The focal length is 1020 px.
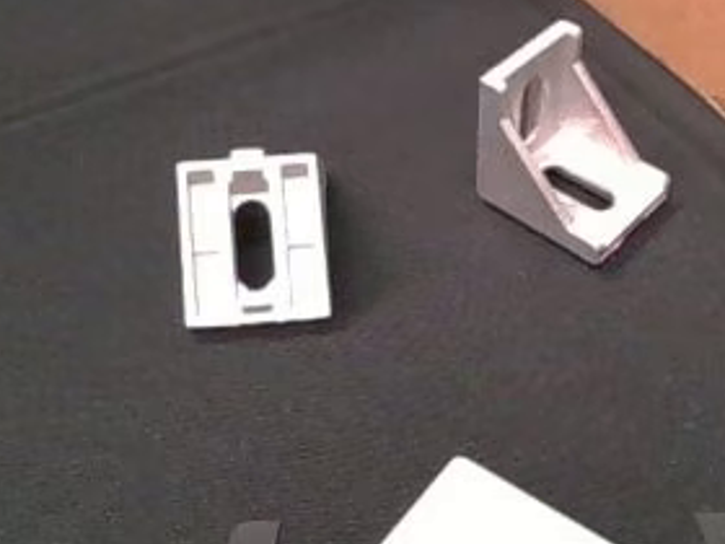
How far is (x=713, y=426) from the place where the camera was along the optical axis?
0.23 m

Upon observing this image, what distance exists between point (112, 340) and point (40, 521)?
4.8 centimetres

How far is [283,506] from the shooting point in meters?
0.22

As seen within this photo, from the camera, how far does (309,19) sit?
337mm

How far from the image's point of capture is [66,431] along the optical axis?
23.5cm

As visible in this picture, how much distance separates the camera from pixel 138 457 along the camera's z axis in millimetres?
230

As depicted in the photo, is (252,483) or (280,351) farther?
(280,351)

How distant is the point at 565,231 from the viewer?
0.26m

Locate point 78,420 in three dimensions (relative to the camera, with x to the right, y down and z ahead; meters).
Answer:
(-0.064, 0.033, 0.237)

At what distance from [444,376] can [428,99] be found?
102mm

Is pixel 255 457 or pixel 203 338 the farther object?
pixel 203 338

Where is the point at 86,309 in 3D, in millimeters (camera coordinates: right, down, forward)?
(-68, 9, 258)

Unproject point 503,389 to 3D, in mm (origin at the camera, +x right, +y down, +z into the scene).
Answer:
(33, 27, 236)

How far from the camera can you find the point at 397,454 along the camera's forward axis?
0.744 ft

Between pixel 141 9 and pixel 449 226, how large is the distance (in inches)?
5.70

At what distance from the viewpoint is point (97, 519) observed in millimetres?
221

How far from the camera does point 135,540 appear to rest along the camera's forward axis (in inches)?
8.54

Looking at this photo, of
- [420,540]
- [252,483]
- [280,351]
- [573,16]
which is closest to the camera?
[420,540]

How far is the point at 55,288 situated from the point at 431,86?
125mm

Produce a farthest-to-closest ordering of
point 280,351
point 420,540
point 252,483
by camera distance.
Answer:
point 280,351 > point 252,483 > point 420,540

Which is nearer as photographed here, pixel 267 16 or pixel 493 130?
pixel 493 130

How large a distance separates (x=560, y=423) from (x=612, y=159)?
8.0cm

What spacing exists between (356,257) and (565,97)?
0.232ft
